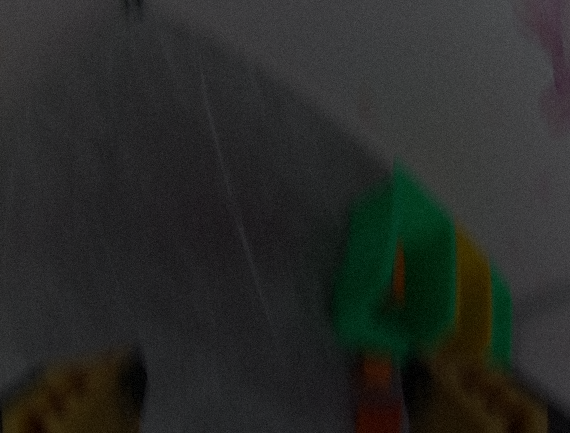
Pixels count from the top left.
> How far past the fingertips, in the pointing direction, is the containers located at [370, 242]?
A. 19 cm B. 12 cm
A
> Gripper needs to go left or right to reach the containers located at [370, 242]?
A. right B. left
A
